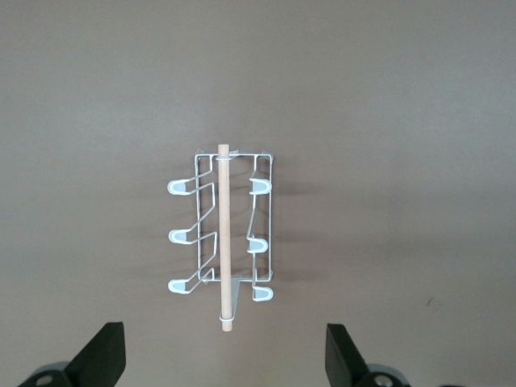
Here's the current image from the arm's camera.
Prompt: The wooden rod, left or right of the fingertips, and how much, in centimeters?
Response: left 1.9 centimeters

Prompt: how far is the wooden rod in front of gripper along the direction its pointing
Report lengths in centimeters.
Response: approx. 26.7 centimeters

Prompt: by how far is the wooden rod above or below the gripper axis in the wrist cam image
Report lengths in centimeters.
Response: up 12.2 centimeters

